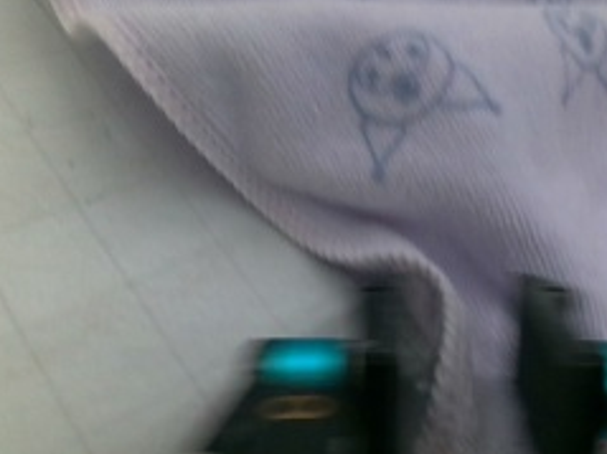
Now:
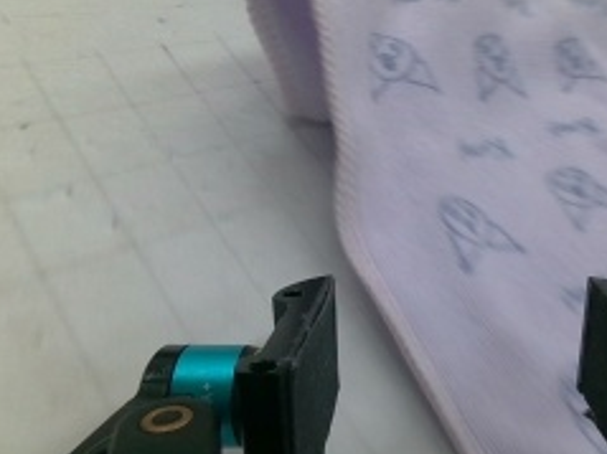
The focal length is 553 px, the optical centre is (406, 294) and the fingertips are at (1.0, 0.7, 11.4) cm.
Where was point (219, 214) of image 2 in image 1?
[89, 195]
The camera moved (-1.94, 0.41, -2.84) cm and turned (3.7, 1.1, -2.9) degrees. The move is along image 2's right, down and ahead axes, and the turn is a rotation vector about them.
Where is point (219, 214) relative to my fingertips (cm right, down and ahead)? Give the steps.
Match in image 1: (89, 195)
Lens distortion: small
Corrected for the turn = (89, 195) rotated by (-3.7, -1.1, 2.9) degrees = (83, 214)
Shift in x = 83 - 219 = -136 px
Pixels from centre = 83 - 406 = -323 px
Depth = (focal length * move right - pixels from centre * move ahead) / shift = (553 * (-1.94) - (-323) * (-2.84)) / (-136) = (-1072.82 - 917.32) / (-136) = -1990.14 / (-136) = 14.6 cm
Right of the camera = (x - centre x) * depth / focal length = (219 - 406) * 14.6 / 553 = -4.9 cm
Down from the camera = (y - centre y) * depth / focal length = (214 - 294) * 14.6 / 553 = -2.1 cm
From the fingertips = (right, down, depth) - fingertips = (-4.9, -2.1, 14.6) - (1.0, 0.7, 11.4) = (-5.9, -2.8, 3.2) cm
Between the fingers? no
